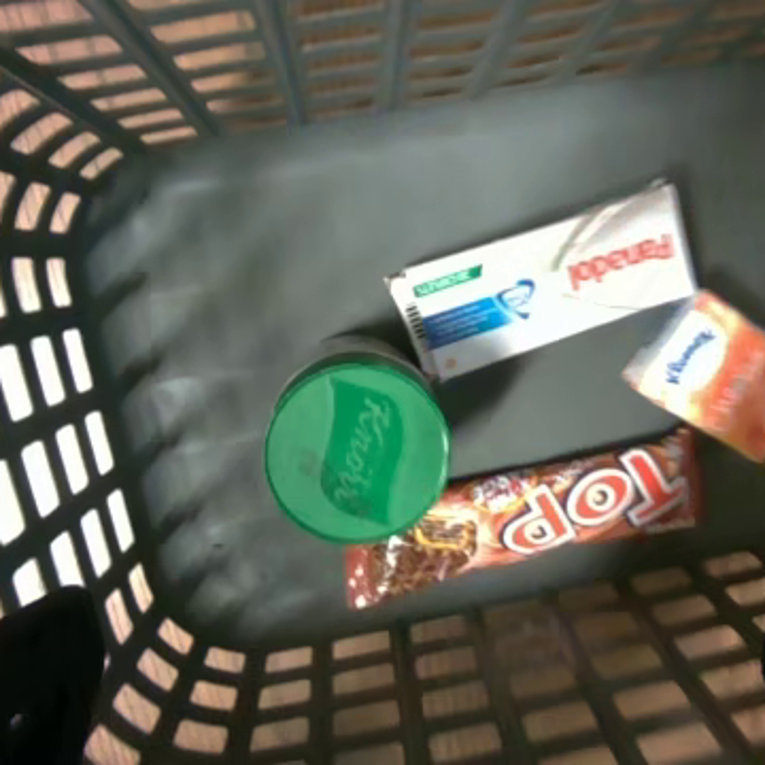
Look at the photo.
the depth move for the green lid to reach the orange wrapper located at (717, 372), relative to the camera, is farther
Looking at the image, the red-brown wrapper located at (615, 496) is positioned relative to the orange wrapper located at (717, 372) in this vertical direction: down.
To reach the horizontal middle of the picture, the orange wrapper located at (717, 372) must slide left.
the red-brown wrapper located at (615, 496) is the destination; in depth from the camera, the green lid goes farther
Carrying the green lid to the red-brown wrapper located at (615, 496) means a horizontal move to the right in the frame.
